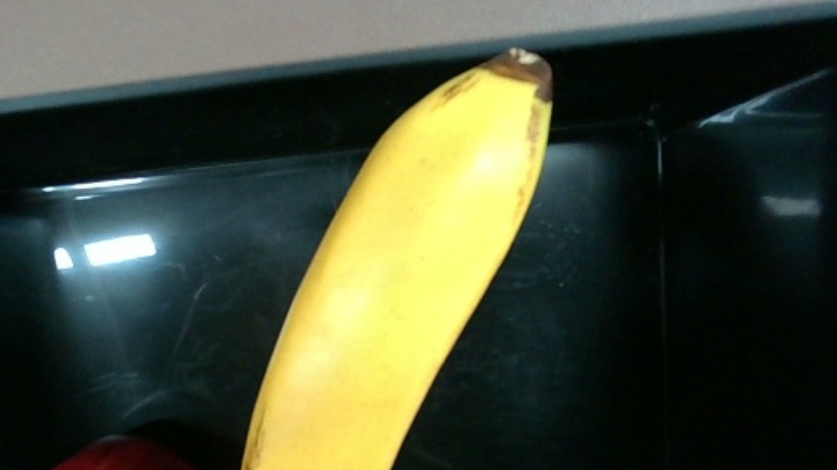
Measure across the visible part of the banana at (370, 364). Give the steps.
True size: about 3.4 cm
Edge pixels: (279, 332), (430, 386)
Size in pixels = sqrt((430 - 279)^2 + (386 - 332)^2) = 160 px
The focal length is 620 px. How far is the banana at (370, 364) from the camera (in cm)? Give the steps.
Distance = focal length * true size / size in pixels = 620 * 3.4 / 160 = 13.2 cm
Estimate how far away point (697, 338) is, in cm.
24.2
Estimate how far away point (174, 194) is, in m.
0.258
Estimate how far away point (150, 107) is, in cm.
17.2
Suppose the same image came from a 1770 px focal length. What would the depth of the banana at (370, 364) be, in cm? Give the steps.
Distance = focal length * true size / size in pixels = 1770 * 3.4 / 160 = 37.6 cm
